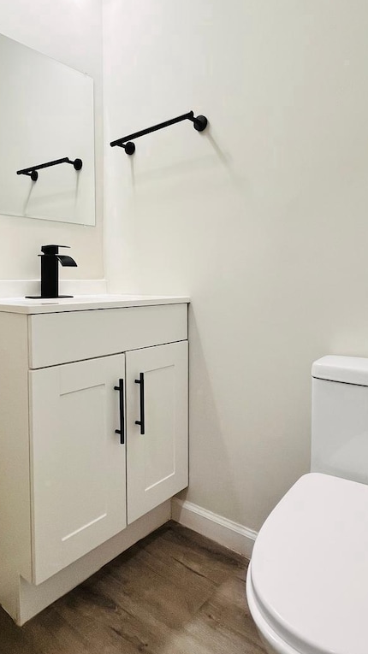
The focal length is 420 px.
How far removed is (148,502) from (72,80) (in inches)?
64.4

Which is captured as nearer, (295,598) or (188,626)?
(295,598)

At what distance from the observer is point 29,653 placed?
1.10m

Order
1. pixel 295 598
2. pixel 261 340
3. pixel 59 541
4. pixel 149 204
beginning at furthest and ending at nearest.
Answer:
pixel 149 204 → pixel 261 340 → pixel 59 541 → pixel 295 598

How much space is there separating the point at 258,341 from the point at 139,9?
139 centimetres

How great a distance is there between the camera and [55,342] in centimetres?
108

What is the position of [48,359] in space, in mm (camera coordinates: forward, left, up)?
(1066, 345, -79)

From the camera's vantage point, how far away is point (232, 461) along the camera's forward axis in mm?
1473

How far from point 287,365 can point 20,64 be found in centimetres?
141

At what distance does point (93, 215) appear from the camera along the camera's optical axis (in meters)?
1.78

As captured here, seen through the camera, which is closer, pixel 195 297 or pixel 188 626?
pixel 188 626

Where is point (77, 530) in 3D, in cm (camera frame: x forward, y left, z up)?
(119, 29, -55)

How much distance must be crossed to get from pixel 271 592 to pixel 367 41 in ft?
4.15

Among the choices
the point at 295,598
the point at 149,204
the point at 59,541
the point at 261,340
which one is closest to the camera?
the point at 295,598

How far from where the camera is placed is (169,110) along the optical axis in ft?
4.98

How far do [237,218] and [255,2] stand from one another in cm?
67

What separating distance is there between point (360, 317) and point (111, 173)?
1187mm

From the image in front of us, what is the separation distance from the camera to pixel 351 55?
1094 millimetres

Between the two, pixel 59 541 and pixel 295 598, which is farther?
pixel 59 541

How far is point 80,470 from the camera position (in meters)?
1.18

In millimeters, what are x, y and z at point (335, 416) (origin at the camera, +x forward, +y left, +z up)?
(1053, -366, -214)

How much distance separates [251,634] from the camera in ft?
3.84

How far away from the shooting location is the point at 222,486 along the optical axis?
1512mm
